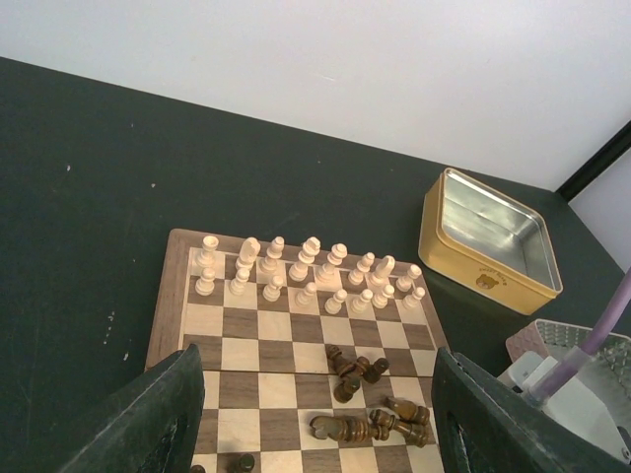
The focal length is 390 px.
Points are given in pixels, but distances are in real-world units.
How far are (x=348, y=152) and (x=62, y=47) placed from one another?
44.0cm

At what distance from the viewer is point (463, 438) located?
79 millimetres

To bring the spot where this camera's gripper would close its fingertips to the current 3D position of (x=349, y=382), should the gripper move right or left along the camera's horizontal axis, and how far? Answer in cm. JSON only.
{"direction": "right", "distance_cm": 2.5}

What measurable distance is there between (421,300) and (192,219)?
10.61 inches

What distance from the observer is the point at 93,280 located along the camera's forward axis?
0.336 m

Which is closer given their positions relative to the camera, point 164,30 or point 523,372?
point 523,372

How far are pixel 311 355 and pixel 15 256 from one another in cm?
26.6

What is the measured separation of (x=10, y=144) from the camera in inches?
15.81

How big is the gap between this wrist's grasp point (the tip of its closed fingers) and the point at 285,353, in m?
0.246

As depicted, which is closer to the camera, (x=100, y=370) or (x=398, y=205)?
(x=100, y=370)

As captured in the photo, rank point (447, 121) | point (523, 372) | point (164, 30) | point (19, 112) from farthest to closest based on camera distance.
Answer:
point (447, 121) > point (164, 30) > point (19, 112) > point (523, 372)

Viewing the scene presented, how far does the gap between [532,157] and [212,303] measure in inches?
30.42

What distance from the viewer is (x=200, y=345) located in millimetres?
308

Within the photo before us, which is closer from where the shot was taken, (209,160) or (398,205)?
(209,160)

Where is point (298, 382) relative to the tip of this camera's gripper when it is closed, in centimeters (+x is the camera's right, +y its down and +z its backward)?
(-1.6, 8.5, -22.2)

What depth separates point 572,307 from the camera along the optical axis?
58.6cm

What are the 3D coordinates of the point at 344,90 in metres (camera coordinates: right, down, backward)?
(0.046, -0.249, -0.643)

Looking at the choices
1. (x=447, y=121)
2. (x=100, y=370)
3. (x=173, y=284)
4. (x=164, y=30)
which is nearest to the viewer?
(x=100, y=370)

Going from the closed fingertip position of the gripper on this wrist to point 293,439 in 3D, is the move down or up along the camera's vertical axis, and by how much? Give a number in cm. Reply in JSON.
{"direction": "down", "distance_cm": 11.6}

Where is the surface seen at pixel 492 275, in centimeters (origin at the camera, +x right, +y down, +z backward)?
(22.6, 4.6, -49.6)

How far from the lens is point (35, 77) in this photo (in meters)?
0.487

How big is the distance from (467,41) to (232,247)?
50.8 centimetres

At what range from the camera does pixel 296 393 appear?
1.019 ft

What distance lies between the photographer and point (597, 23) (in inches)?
24.15

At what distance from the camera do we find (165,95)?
0.607 meters

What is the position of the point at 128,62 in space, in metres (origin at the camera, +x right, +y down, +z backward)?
(-0.276, -0.260, -0.562)

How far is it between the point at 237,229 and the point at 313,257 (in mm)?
114
